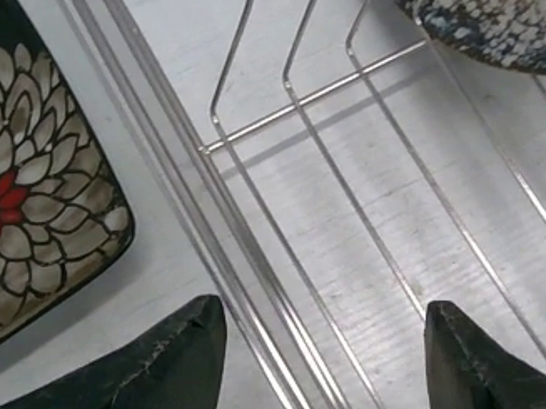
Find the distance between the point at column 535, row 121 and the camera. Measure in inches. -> 10.9 inches
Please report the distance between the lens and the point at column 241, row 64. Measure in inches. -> 11.6 inches
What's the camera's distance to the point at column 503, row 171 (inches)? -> 10.6 inches
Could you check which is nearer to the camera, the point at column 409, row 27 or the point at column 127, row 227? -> the point at column 127, row 227
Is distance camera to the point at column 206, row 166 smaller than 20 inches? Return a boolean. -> true
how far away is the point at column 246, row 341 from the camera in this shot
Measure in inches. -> 10.1 inches
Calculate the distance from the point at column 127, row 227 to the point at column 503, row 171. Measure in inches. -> 6.0 inches
